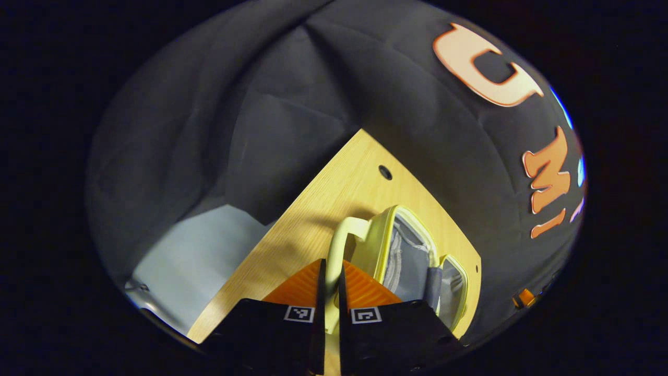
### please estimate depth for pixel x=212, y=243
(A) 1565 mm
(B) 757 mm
B

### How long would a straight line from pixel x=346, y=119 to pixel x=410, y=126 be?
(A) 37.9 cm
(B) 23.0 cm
B

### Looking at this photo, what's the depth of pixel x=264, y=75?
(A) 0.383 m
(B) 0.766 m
A

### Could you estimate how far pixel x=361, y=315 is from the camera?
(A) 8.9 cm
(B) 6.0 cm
B

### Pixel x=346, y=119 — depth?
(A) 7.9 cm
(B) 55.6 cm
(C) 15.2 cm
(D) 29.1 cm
B

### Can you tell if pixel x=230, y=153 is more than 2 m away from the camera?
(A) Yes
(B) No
B

